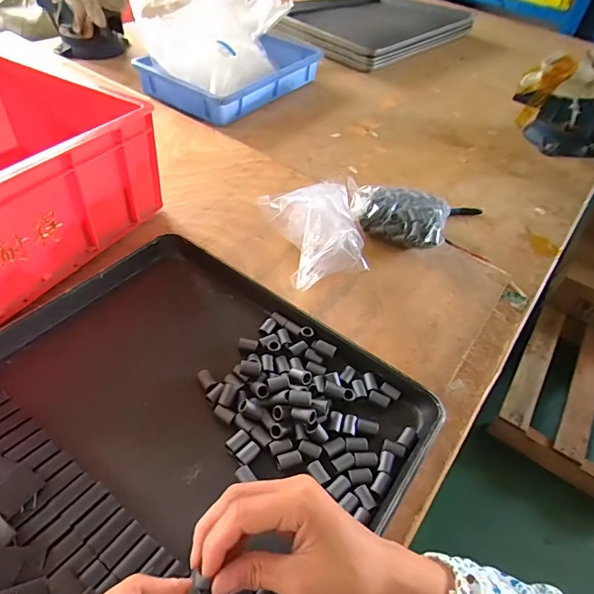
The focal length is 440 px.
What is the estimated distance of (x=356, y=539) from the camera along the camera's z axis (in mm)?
284

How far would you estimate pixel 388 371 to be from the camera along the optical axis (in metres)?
0.452

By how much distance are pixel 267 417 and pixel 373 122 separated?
723 mm

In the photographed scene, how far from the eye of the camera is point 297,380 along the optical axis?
1.411 ft

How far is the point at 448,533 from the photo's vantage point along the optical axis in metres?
1.153

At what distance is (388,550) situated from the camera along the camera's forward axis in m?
0.292

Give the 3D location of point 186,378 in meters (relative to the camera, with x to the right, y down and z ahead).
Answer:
(-0.112, 0.083, 0.448)

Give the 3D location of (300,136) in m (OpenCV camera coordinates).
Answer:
(0.006, -0.313, 0.858)

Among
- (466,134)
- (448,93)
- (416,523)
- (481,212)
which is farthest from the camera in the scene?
(448,93)

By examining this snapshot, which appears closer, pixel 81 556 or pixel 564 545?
pixel 81 556

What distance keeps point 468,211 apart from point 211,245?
0.422 m

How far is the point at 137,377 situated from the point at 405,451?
0.270 meters

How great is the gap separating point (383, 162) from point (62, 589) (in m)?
0.749

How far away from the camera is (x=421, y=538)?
1.159 m

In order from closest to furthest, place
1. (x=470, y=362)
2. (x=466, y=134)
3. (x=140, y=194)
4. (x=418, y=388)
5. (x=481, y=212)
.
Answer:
(x=418, y=388)
(x=470, y=362)
(x=140, y=194)
(x=481, y=212)
(x=466, y=134)

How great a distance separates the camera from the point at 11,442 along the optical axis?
36.9 cm

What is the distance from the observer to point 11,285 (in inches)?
17.94

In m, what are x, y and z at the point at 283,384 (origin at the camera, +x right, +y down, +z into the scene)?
(-0.013, 0.084, 0.422)

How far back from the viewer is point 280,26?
1.087 meters

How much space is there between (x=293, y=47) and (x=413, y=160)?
466 millimetres

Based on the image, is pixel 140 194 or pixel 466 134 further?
pixel 466 134

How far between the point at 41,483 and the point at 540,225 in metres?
0.751

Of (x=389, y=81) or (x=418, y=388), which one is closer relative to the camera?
(x=418, y=388)
